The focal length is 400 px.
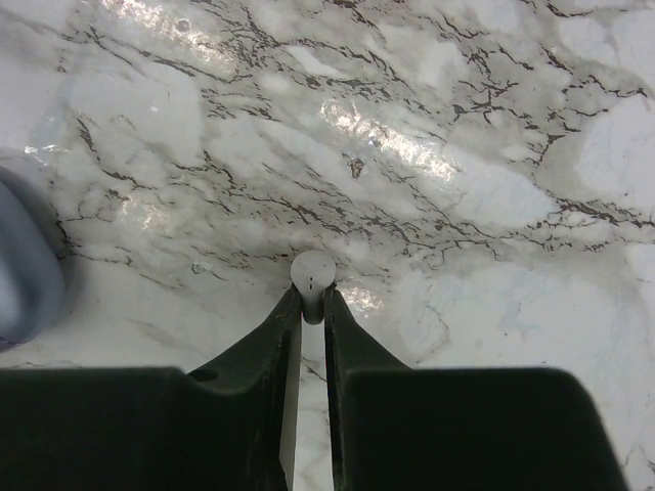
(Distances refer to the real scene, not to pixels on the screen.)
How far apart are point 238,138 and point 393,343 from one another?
105mm

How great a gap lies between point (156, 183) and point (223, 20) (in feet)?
0.189

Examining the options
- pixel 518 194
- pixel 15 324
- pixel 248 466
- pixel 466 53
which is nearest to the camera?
pixel 248 466

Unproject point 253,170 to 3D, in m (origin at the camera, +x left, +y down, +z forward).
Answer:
(0.027, -0.027, 0.142)

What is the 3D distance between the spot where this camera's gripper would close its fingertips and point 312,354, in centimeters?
3.3

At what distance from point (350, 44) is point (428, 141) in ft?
0.144

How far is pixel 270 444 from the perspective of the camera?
7.1 cm

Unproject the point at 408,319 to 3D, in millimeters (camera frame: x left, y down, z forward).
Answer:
(-34, 31, 172)

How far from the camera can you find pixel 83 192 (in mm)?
135

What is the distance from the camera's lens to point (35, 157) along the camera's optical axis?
12.9 cm

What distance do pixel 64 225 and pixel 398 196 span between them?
0.120 meters

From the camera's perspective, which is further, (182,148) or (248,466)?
(182,148)

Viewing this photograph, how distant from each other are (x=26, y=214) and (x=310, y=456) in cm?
15.2

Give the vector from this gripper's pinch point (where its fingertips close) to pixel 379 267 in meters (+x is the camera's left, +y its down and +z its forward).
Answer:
(-0.026, -0.012, 0.013)

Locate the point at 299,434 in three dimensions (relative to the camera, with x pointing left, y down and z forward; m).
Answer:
(0.014, 0.085, 0.183)

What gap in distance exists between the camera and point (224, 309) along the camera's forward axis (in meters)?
0.157

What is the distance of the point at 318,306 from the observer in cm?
14.4

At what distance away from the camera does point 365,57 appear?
5.36 inches

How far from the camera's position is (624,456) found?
22.5 cm

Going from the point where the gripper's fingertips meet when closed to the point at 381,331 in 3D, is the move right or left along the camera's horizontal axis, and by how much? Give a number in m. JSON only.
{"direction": "right", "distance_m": 0.028}

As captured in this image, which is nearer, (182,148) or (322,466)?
(182,148)

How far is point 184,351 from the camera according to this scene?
0.525 feet

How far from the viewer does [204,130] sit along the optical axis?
0.444ft

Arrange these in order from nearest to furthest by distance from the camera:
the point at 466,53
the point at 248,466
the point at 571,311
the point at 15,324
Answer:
the point at 248,466 < the point at 15,324 < the point at 466,53 < the point at 571,311

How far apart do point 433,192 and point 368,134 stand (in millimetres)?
34

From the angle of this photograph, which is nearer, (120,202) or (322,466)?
(120,202)

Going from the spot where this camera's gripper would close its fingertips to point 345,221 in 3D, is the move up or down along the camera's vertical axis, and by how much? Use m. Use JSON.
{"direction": "up", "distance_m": 0.030}
